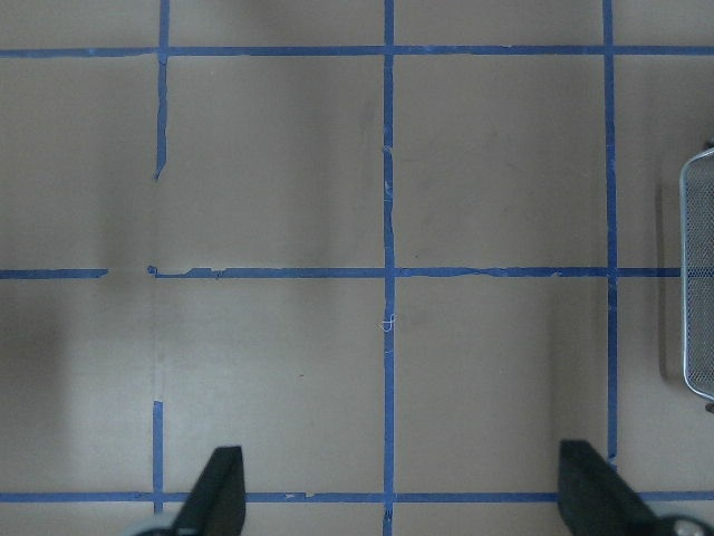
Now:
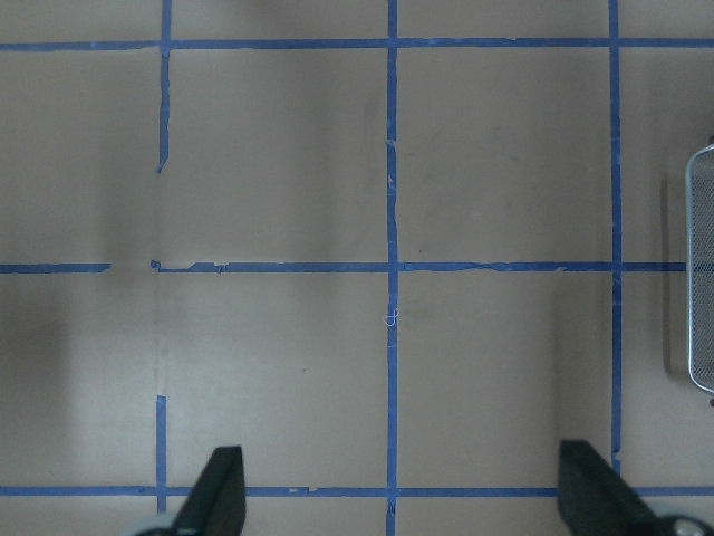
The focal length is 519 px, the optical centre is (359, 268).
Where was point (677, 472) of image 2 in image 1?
[674, 477]
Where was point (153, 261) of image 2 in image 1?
[150, 267]
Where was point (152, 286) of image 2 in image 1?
[149, 292]
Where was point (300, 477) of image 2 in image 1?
[297, 483]
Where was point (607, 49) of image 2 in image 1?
[602, 57]
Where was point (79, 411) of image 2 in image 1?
[76, 417]
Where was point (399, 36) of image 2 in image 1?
[396, 43]
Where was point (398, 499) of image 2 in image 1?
[395, 505]
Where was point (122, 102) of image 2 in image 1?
[120, 108]
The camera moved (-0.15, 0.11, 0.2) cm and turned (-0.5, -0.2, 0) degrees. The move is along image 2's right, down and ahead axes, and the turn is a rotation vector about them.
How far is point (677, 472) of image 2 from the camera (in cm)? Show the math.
Match in image 1: (674, 477)
Lens distortion: small
Without the rotation = (674, 477) rotated by (0.5, 0.2, 0) degrees = (675, 472)
Shift in x = 675 - 677 = -2 px, too small to triangulate
Depth ≈ 54.8 cm
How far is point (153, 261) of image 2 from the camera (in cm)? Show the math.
Match in image 1: (150, 267)
Lens distortion: small
Without the rotation = (150, 267) rotated by (0.5, 0.2, 0) degrees = (152, 262)
Shift in x = 152 - 153 = -1 px, too small to triangulate
Depth ≈ 55.2 cm
